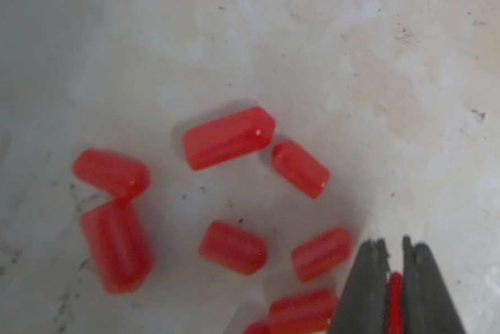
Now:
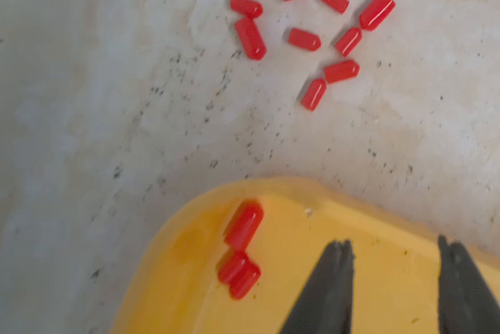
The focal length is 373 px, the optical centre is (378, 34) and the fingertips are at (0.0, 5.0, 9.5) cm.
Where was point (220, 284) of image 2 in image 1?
out of view
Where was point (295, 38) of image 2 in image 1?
[215, 241]
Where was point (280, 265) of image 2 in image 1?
out of view
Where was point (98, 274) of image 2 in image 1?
out of view
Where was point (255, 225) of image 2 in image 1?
out of view
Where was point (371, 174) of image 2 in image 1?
out of view
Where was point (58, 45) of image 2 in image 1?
out of view
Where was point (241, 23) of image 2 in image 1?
[102, 214]
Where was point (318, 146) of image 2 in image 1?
out of view
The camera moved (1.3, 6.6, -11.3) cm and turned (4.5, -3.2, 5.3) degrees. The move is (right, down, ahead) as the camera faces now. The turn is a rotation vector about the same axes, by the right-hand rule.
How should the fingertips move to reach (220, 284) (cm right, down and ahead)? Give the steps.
Same point in image 1: out of view, so can't triangulate
Depth ≈ 19.9 cm
Right of the camera ≈ -8.5 cm
Down from the camera ≈ 12.4 cm
From the fingertips = (right, down, depth) - fingertips = (-8.5, 12.4, 19.9) - (0.0, 5.0, 9.5) = (-8.5, 7.4, 10.4) cm
Between the fingers? no
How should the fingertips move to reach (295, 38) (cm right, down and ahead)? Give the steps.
Same point in image 1: (215, 241)
Lens distortion: small
Corrected for the turn = (215, 241) rotated by (-4.5, 3.2, -5.3) degrees = (253, 290)
Disparity in y = 290 - 38 = 252 px
Pixels from centre = 290 - 34 = 256 px
Depth = (focal length * move down - pixels from centre * move ahead) / disparity = (373 * 6.6 - 256 * (-11.3)) / 252 = (2461.8 - (-2892.8)) / 252 = 5354.6 / 252 = 21.2 cm
Right of the camera = (x - centre x) * depth / focal length = (295 - 378) * 21.2 / 373 = -4.7 cm
Down from the camera = (y - centre y) * depth / focal length = (38 - 34) * 21.2 / 373 = 0.2 cm
From the fingertips = (right, down, depth) - fingertips = (-4.7, 0.2, 21.2) - (0.0, 5.0, 9.5) = (-4.7, -4.8, 11.7) cm
Between the fingers? no
